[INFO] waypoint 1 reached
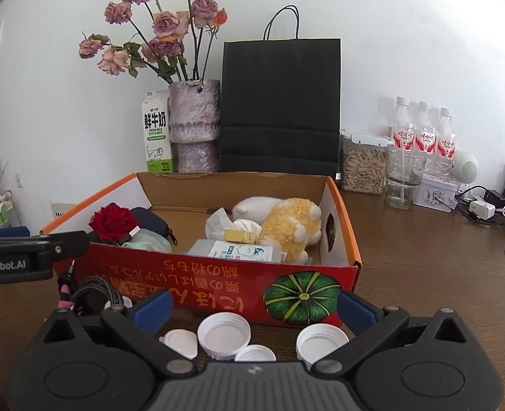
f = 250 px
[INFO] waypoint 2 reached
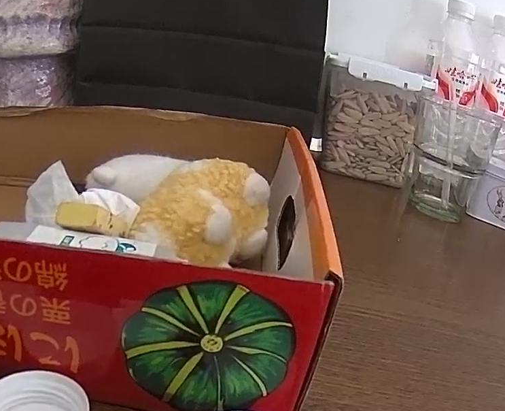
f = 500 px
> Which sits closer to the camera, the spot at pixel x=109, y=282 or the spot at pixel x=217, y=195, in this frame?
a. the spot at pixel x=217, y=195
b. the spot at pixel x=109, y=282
b.
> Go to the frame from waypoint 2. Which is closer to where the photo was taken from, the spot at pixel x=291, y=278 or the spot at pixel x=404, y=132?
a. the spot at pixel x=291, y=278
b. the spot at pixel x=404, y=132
a.
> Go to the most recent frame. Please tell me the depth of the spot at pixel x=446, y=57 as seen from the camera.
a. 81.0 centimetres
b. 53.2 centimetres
b.
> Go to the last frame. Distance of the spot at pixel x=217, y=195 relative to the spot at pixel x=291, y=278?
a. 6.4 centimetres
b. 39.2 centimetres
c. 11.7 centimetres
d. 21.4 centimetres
c.
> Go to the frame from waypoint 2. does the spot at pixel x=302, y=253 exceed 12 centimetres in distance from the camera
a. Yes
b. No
a.
